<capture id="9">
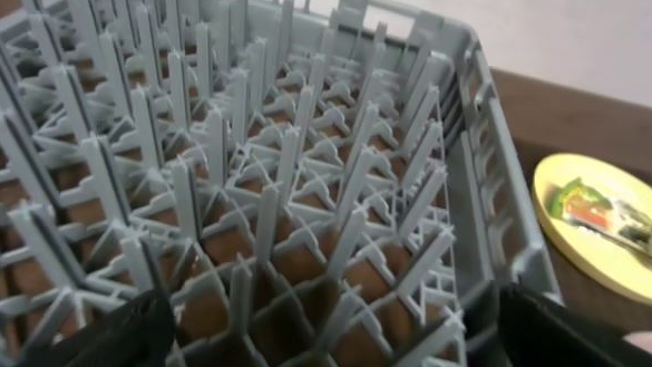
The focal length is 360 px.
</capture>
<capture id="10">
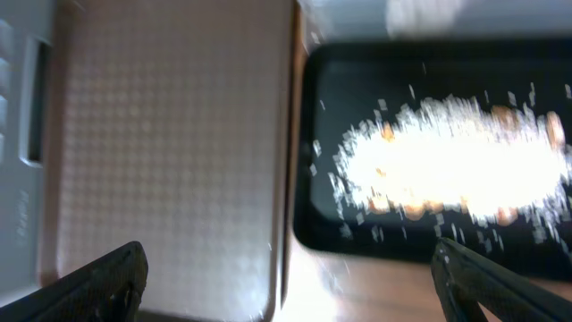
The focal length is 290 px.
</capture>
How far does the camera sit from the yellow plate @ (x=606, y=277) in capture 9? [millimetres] Approx. 322 mm
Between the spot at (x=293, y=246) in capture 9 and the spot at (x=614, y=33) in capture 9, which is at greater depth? The spot at (x=614, y=33) in capture 9
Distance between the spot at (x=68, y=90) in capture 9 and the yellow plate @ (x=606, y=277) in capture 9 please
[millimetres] Approx. 461 mm
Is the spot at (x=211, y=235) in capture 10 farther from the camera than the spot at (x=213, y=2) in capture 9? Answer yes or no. No
